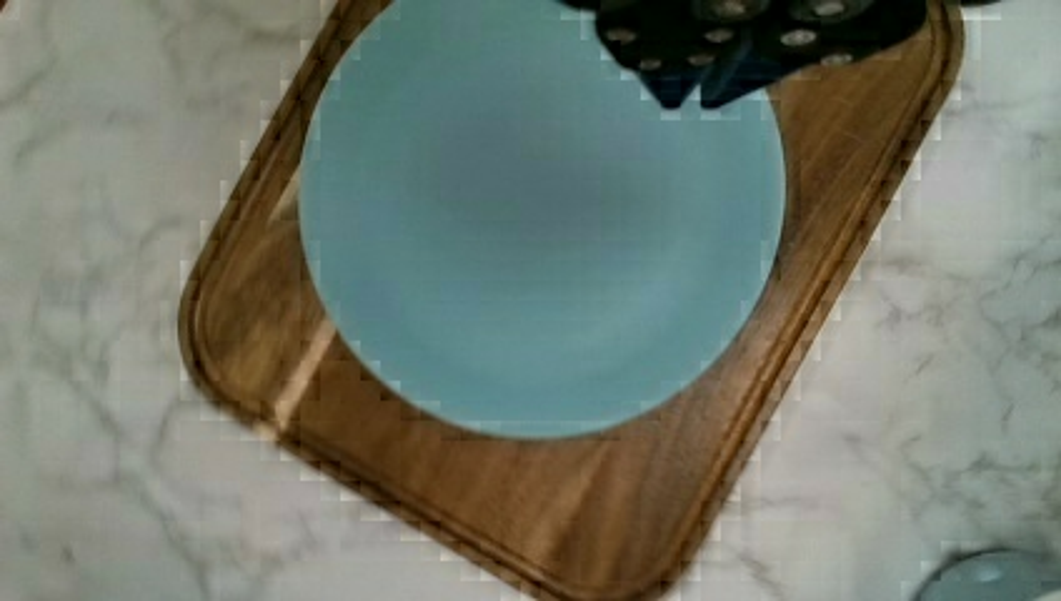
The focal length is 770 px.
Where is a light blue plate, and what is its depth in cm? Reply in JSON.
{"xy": [544, 219], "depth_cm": 41.5}
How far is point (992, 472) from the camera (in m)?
0.407
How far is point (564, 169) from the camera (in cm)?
41.6
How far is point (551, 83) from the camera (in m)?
0.418
